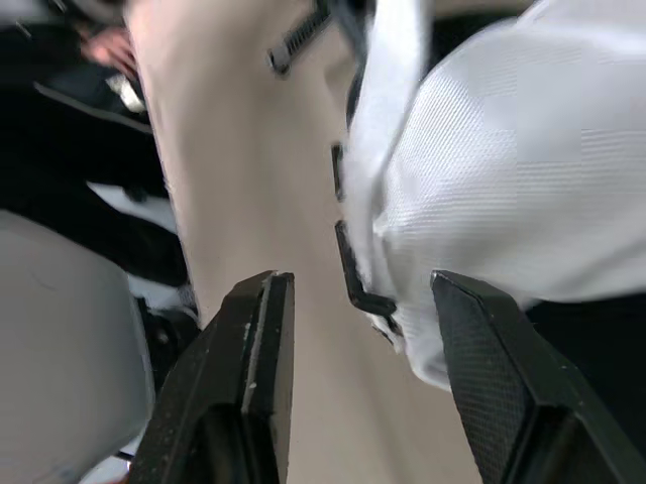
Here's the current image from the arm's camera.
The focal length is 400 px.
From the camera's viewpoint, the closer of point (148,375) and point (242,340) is point (242,340).
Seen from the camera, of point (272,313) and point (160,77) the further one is point (160,77).
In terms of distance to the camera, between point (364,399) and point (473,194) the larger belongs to point (364,399).
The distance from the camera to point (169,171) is 10.6 in.
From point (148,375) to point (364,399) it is 7.4 in.
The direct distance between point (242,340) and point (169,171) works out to 9.1 in.
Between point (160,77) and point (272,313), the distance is 10.9 in.
